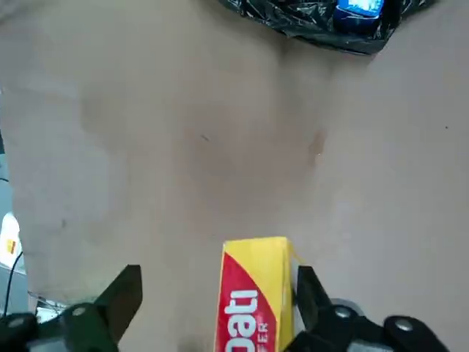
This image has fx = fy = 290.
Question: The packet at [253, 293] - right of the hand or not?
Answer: Yes

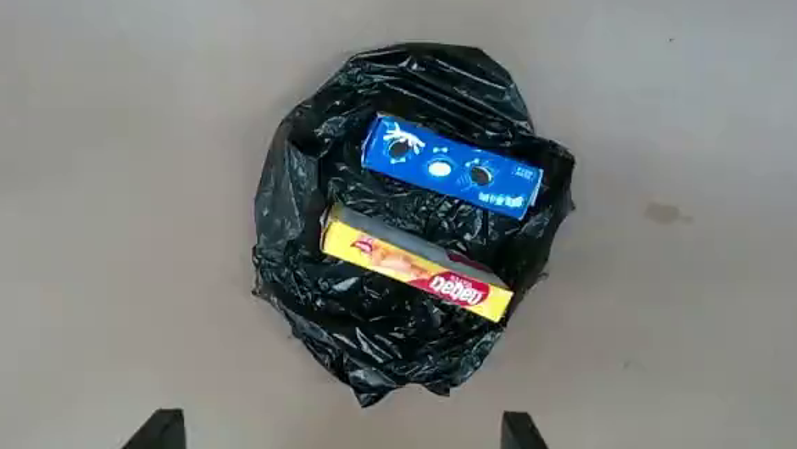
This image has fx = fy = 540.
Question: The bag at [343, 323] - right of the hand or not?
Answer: No

